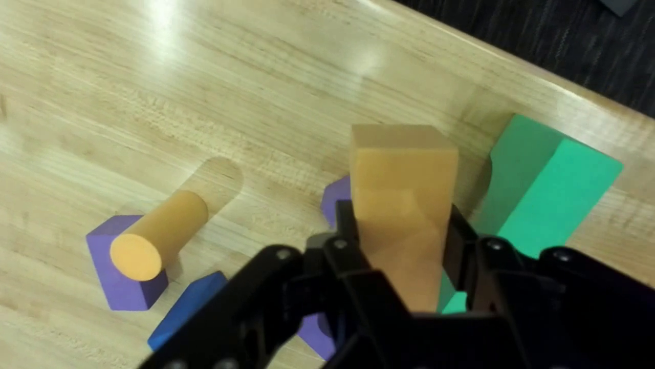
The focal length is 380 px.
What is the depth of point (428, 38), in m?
0.257
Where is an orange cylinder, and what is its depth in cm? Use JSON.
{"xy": [146, 246], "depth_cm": 25.7}
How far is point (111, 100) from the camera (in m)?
0.305
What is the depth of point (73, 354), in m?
0.421
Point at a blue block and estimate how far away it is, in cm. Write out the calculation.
Position in the image: (203, 287)
Edge pixels: (148, 342), (220, 272)
Size in the image = sqrt((220 - 148)**2 + (342 - 272)**2) = 100 px
True size ~ 8.1 cm
Depth = focal length * true size / size in the image = 380 * 8.1 / 100 = 30.8 cm
